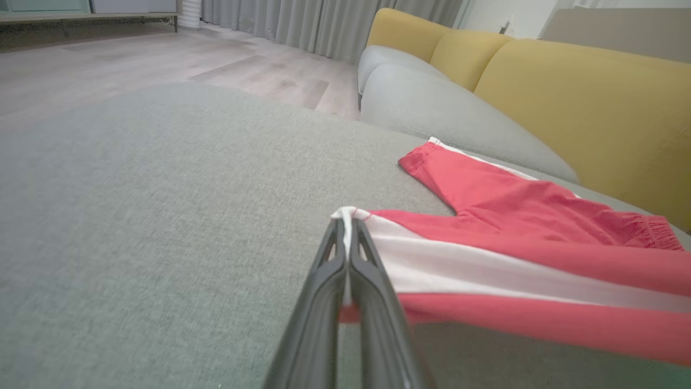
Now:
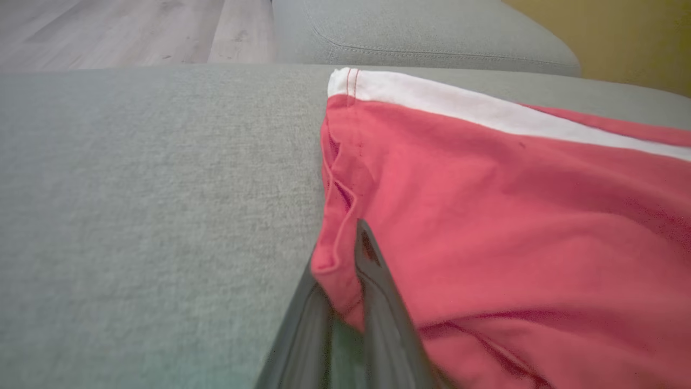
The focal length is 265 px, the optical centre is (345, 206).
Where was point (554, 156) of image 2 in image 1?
[501, 176]
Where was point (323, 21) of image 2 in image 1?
[404, 116]
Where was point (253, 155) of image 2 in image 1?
[382, 148]
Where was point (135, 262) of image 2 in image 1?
[351, 157]
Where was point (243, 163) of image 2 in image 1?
[379, 148]
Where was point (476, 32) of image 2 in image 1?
[501, 143]
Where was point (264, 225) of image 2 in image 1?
[388, 163]
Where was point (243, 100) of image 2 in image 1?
[375, 133]
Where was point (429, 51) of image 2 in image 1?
[466, 146]
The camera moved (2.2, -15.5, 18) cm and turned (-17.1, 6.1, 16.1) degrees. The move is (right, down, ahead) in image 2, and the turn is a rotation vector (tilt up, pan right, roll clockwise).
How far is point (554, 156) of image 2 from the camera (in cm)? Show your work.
Same point in image 1: (501, 176)
Lens distortion: small
Without the rotation = (501, 176) rotated by (17.1, -6.1, -16.1) degrees = (453, 53)
Parallax in y = 53 - 156 = -103 px
Pixels from centre = 53 - 206 = -153 px
Depth = (focal length * move down - pixels from centre * move ahead) / parallax = (265 * (-15.5) - (-153) * 18) / (-103) = (-4107.5 - (-2754)) / (-103) = -1353.5 / (-103) = 13.1 cm
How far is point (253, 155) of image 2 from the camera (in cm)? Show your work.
Same point in image 1: (382, 148)
Lens distortion: small
Without the rotation = (382, 148) rotated by (17.1, -6.1, -16.1) degrees = (325, 53)
Parallax in y = 53 - 155 = -102 px
Pixels from centre = 53 - 206 = -153 px
Depth = (focal length * move down - pixels from centre * move ahead) / parallax = (265 * (-15.5) - (-153) * 18) / (-102) = (-4107.5 - (-2754)) / (-102) = -1353.5 / (-102) = 13.3 cm
